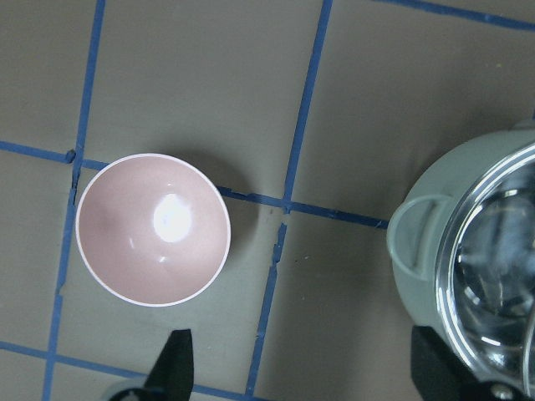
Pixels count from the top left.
Q1. Work out how far the gripper fingertips are from the lid at (486, 266). Report lengths in cm. Roughly is fine.
A1. 29 cm

